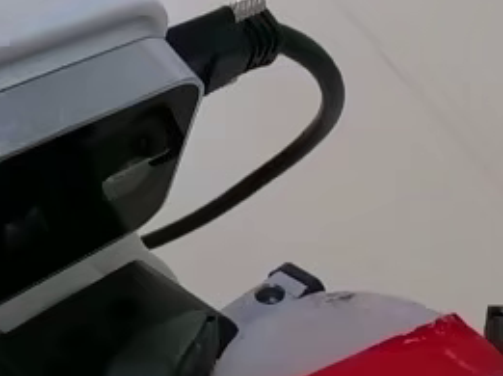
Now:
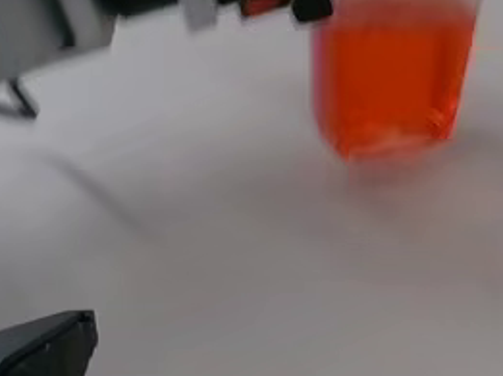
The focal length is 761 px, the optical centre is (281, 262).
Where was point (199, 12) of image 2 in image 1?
moved
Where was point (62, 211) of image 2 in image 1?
hidden
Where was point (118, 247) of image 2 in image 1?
hidden
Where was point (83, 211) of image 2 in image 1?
hidden
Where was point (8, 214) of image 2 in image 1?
hidden
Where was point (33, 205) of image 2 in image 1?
hidden
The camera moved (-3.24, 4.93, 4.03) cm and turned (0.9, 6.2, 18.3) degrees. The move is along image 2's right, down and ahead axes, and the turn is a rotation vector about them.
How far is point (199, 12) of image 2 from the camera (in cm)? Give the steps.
Match in image 1: it moved, so can't triangulate
Depth by eye ~ 24.3 cm
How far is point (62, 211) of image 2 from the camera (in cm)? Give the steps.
Match in image 1: hidden, so can't triangulate
Depth by eye ~ 33.0 cm
